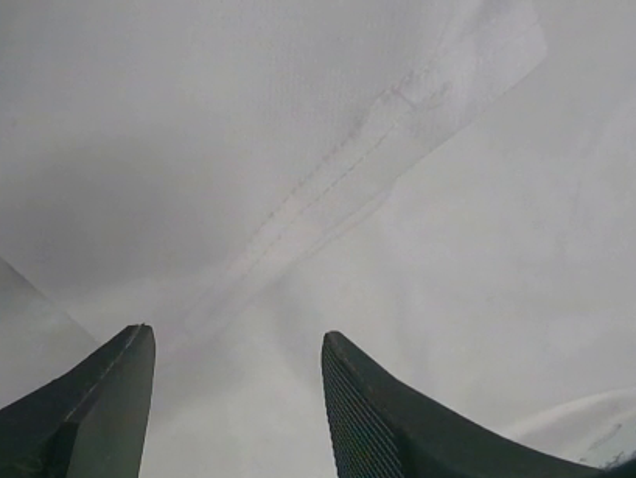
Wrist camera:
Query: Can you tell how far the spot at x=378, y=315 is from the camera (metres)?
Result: 0.226m.
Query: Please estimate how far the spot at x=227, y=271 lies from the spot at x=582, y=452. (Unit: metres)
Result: 0.222m.
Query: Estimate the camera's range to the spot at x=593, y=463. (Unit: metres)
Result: 0.324m.
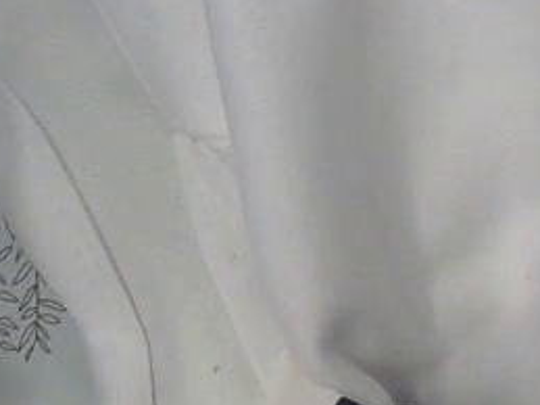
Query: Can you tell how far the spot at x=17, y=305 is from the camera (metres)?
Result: 0.180m.
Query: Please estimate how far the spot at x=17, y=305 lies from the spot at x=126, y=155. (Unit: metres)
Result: 0.040m.
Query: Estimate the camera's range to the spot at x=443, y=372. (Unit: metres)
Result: 0.150m.
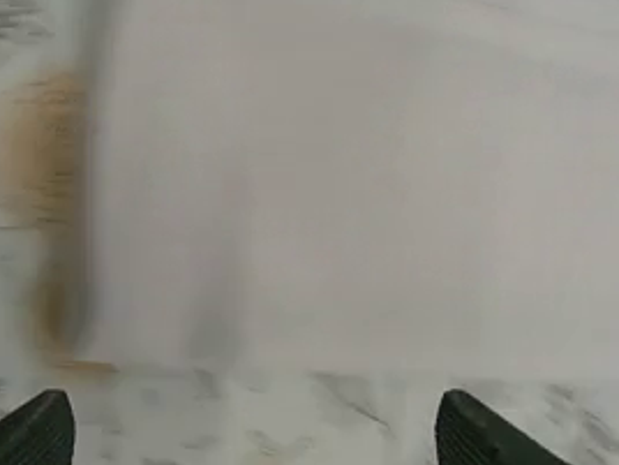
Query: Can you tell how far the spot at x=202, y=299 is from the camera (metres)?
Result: 0.247m.
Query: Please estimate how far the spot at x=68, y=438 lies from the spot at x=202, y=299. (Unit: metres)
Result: 0.101m.
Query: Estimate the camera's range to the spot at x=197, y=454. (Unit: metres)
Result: 0.249m.
